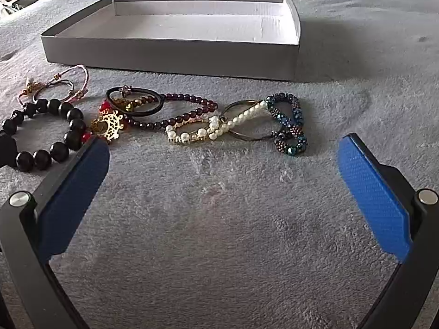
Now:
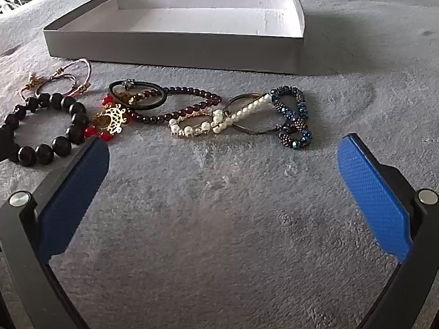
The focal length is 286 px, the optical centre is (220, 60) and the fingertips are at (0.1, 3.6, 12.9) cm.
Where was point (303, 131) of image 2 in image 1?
[298, 137]
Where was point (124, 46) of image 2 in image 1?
[121, 53]
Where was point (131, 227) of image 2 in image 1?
[128, 232]
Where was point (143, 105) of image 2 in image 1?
[140, 112]
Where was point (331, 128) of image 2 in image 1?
[327, 135]
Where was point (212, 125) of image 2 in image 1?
[208, 132]
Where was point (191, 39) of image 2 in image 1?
[187, 46]
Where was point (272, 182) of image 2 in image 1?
[268, 187]
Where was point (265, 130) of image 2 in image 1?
[260, 137]
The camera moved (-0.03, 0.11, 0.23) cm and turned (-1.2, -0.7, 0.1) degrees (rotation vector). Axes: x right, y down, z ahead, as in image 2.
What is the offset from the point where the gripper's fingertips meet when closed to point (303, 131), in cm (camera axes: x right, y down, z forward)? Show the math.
Same point in image 1: (298, 137)
Lens distortion: small
Without the rotation = (298, 137) rotated by (1.2, 0.7, -0.1) degrees = (301, 131)
Shift in x = 301 - 303 = -2 px, too small to triangulate
Estimated depth ≈ 18.6 cm
Right of the camera ≈ 5.6 cm
Down from the camera ≈ 4.9 cm
Offset = (right, down, depth) - fingertips = (5.6, 4.9, 18.6) - (0.1, 3.6, 12.9) = (5.5, 1.3, 5.7) cm
Between the fingers? no
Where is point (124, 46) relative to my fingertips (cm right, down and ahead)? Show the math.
Same point in image 1: (121, 53)
Lens distortion: small
Without the rotation = (121, 53) rotated by (1.2, 0.7, -0.1) degrees = (125, 47)
Shift in x = 125 - 124 = 1 px, too small to triangulate
Estimated depth ≈ 27.4 cm
Right of the camera ≈ -9.7 cm
Down from the camera ≈ -1.3 cm
Offset = (right, down, depth) - fingertips = (-9.7, -1.3, 27.4) - (0.1, 3.6, 12.9) = (-9.8, -4.9, 14.5) cm
Between the fingers? no
